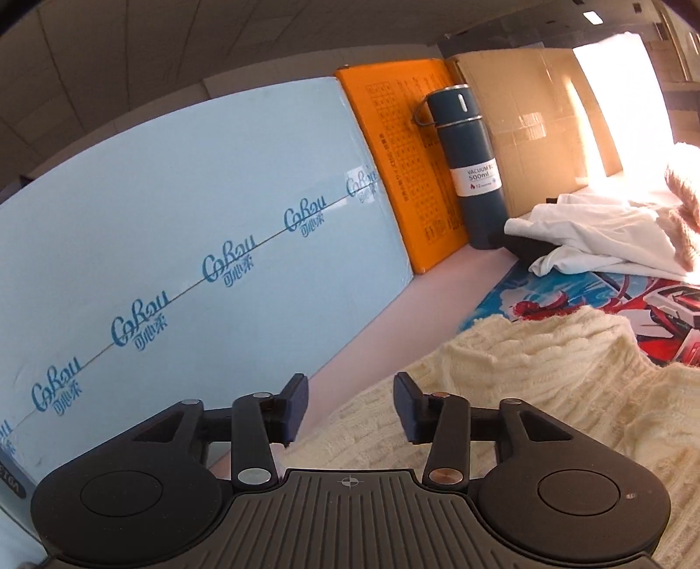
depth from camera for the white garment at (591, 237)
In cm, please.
The camera is 26.8cm from the white garment at (591, 237).
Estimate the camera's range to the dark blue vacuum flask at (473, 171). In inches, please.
I'd say 14.7in.
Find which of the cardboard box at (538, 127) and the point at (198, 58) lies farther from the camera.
The point at (198, 58) is further.
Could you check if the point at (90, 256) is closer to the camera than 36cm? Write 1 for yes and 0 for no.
1
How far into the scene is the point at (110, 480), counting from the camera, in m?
The camera is 0.048m from the point at (110, 480).
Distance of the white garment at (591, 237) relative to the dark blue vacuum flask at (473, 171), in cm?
Roughly 17.2cm.
